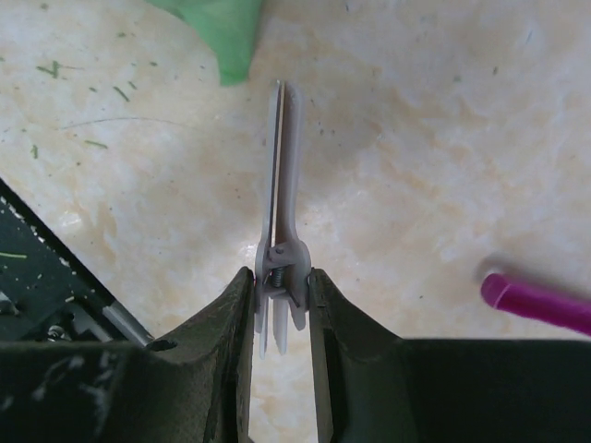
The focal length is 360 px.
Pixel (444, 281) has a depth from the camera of 281 mm.
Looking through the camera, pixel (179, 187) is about 267 mm away.
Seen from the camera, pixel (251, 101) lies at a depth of 245 mm.
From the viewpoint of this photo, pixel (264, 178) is 261 mm away.
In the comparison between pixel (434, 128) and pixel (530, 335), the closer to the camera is pixel (434, 128).
